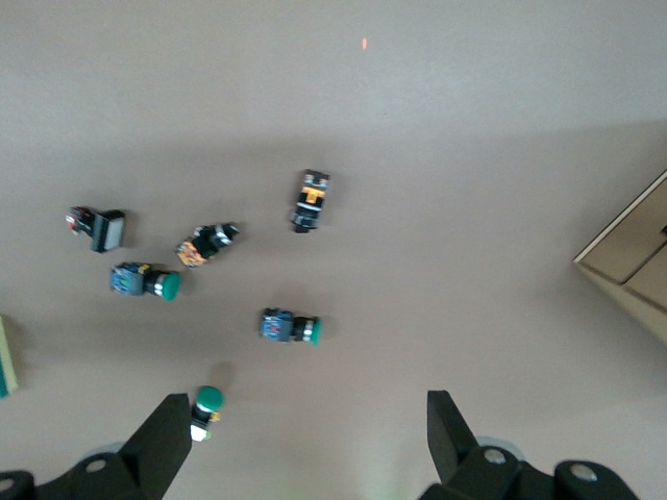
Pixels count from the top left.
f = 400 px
From the look of it, the surface at <57, 17> is 44.3 centimeters from the camera.
Between the surface at <541, 431> and the surface at <546, 277>, the one closer to the camera is the surface at <546, 277>.
The surface at <541, 431> and the surface at <440, 397> sit about 61.0 centimeters from each other.
The z-distance from the camera to the surface at <440, 397> is 14.1 centimeters.
